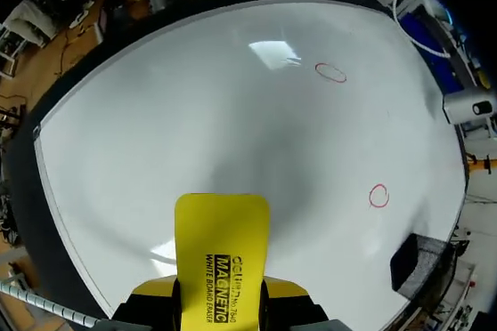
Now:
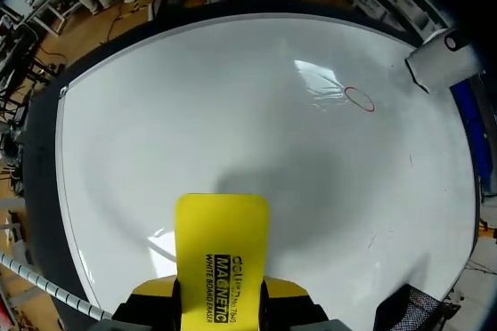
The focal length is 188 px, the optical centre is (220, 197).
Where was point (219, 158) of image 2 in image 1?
[206, 158]
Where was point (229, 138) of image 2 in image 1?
[210, 136]
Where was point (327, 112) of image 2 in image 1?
[296, 91]
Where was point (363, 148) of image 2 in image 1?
[337, 116]
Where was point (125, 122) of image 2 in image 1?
[106, 145]
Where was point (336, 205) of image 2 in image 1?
[324, 175]
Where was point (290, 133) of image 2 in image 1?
[266, 118]
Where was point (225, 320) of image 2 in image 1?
moved
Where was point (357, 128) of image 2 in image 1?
[327, 99]
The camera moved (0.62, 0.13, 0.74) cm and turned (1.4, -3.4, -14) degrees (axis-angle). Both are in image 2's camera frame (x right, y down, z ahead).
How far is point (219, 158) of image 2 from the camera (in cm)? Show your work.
In image 1: (206, 158)
Lens distortion: small
Without the rotation = (206, 158) rotated by (-1.4, 3.4, 14) degrees = (226, 162)
Parallax in x = 226 − 219 = 7 px, too small to triangulate
Estimated depth ≈ 16.1 cm
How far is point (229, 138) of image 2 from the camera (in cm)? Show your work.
In image 1: (210, 136)
Lens distortion: small
Without the rotation = (210, 136) rotated by (-1.4, 3.4, 14) degrees = (235, 142)
Parallax in x = 235 − 229 = 6 px, too small to triangulate
Estimated depth ≈ 16.1 cm
